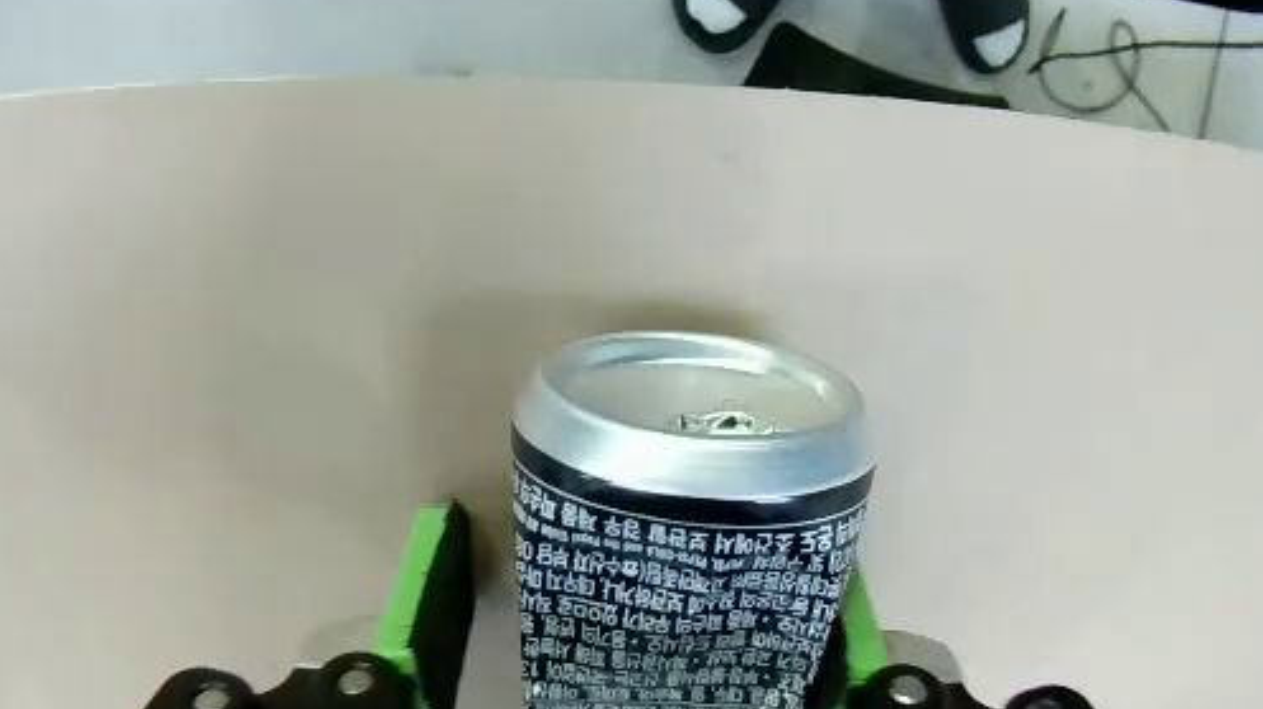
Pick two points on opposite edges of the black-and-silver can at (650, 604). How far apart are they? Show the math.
True size ≈ 4.0 cm
Endpoints: (522, 604), (837, 604)
Size in pixels = 837 - 522 = 315 px
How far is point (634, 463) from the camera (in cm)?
10.6
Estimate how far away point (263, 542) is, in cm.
15.3
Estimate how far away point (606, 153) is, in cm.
14.1
